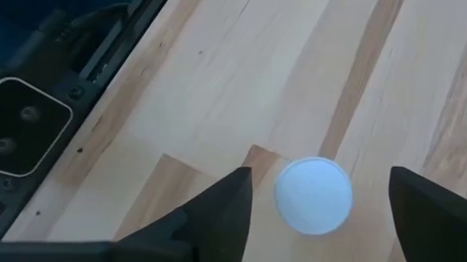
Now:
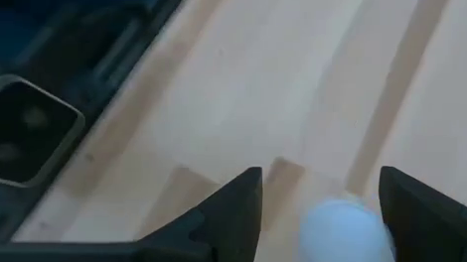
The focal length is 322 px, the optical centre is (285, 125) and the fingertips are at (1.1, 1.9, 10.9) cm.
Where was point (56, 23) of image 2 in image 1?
[46, 25]
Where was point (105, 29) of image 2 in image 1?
[93, 31]
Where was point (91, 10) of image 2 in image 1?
[79, 12]
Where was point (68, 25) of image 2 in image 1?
[58, 28]
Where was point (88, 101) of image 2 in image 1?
[77, 99]
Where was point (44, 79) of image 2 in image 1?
[37, 79]
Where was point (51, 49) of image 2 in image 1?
[44, 51]
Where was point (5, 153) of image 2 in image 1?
[3, 147]
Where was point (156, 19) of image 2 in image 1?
[139, 20]
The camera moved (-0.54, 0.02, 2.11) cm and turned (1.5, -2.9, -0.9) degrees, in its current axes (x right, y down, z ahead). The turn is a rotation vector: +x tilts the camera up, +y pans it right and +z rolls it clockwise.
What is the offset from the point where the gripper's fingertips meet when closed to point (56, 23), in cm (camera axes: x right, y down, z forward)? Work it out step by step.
Match in image 1: (46, 25)
Lens distortion: small
Without the rotation = (46, 25) rotated by (-1.5, 2.9, 0.9) degrees = (74, 34)
Shift in x = 74 - 56 = 18 px
Pixels from centre = 74 - 285 = -211 px
Depth = (focal length * move right - pixels from centre * move ahead) / shift = (322 * (-0.54) - (-211) * 2.11) / 18 = (-173.88 - (-445.21)) / 18 = 271.33 / 18 = 15.1 cm
Right of the camera: about -10.9 cm
Down from the camera: about -4.9 cm
From the fingertips = (right, down, depth) - fingertips = (-10.9, -4.9, 15.1) - (1.1, 1.9, 10.9) = (-12.0, -6.8, 4.2) cm
Between the fingers? no
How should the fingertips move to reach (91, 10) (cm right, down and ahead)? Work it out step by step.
Match in image 1: (79, 12)
Lens distortion: small, but the shift is too small to rely on once the turn is undone
Depth by eye: about 16.3 cm
Right of the camera = (x - centre x) * depth / focal length = (91 - 285) * 16.3 / 322 = -9.8 cm
Down from the camera = (y - centre y) * depth / focal length = (10 - 125) * 16.3 / 322 = -5.8 cm
From the fingertips = (right, down, depth) - fingertips = (-9.8, -5.8, 16.3) - (1.1, 1.9, 10.9) = (-10.9, -7.7, 5.4) cm
Between the fingers? no
